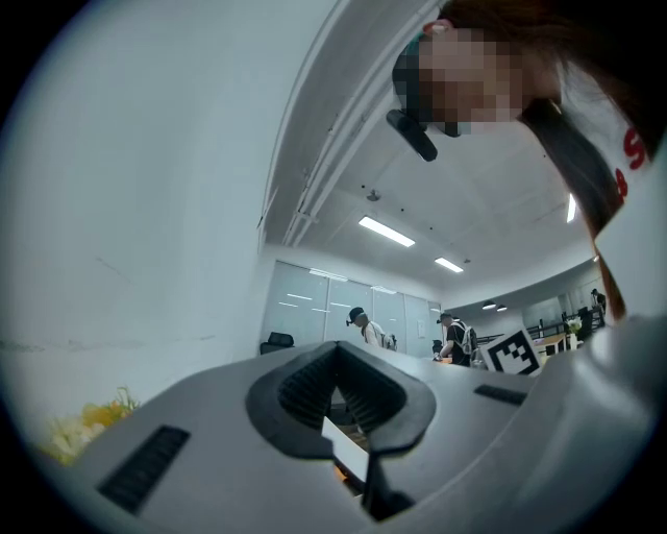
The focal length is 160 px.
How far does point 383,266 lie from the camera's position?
147.63 inches

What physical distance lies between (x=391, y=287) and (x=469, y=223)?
2.485 m

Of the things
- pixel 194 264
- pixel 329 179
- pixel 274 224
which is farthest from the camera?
pixel 274 224

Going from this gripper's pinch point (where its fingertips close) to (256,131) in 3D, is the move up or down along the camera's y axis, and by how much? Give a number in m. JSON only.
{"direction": "up", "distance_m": 0.574}

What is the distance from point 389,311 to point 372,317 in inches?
20.67

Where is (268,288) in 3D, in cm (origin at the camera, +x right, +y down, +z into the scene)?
(-104.3, 35.9, 236.6)

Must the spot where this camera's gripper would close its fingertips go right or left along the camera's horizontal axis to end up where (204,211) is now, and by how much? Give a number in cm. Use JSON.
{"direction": "left", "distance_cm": 36.9}

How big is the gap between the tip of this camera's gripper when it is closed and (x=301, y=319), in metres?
2.573

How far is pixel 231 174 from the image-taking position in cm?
44.1

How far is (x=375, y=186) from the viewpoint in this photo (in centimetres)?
252.1

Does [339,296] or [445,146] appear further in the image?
[339,296]

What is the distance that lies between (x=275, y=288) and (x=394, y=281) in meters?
2.790

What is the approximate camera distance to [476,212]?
2670 mm

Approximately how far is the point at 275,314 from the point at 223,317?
1.527m

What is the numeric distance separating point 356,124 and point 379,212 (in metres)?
2.043

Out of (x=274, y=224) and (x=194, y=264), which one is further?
(x=274, y=224)

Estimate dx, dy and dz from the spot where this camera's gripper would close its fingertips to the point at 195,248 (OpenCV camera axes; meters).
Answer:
(-0.400, -0.101, 0.249)

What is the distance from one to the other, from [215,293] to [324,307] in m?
2.226

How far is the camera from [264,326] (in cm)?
216.2

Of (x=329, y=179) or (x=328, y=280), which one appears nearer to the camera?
(x=329, y=179)

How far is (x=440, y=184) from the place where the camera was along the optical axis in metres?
2.290

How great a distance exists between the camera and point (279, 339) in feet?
6.151

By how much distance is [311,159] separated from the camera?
2111 mm

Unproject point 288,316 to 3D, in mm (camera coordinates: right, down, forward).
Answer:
(-740, 815, 2399)

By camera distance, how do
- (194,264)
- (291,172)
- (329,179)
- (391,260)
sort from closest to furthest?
1. (194,264)
2. (329,179)
3. (291,172)
4. (391,260)

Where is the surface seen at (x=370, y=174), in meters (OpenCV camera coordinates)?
(0.592, -1.495, 2.337)

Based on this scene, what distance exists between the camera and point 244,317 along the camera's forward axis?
201.8 cm
